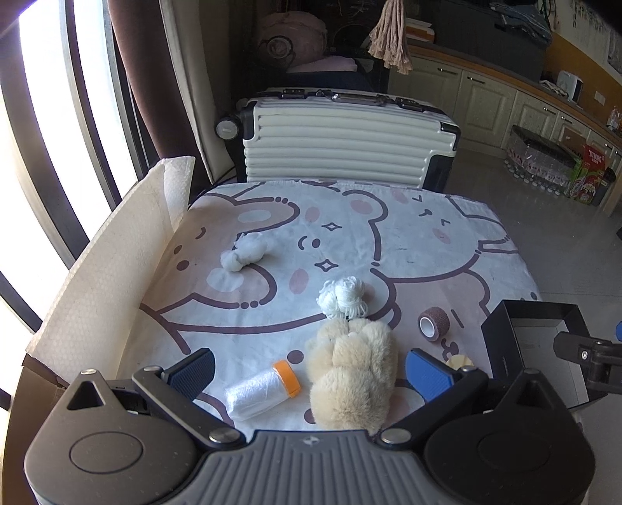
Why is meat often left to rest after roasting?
Resting helps the meat hold on to its juices when it is sliced.
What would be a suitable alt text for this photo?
A robot gripper reaches over a cartoon-print cloth scattered with small items, with a white suitcase behind it.
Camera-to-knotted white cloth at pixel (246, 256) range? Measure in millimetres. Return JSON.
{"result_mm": 449}
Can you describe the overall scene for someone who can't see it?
A dark gripper with blue pads hovers over a surface covered in a cartoon-patterned cloth, with a fluffy beige item, a capped container, a roll of tape and some white bundles on it. A white suitcase stands behind the cloth, and kitchen cabinets are visible in the background on the right.
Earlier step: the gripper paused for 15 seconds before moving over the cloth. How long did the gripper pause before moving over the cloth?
15 seconds
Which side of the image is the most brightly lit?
The left side is brightest, where strong light comes in behind dark bars.
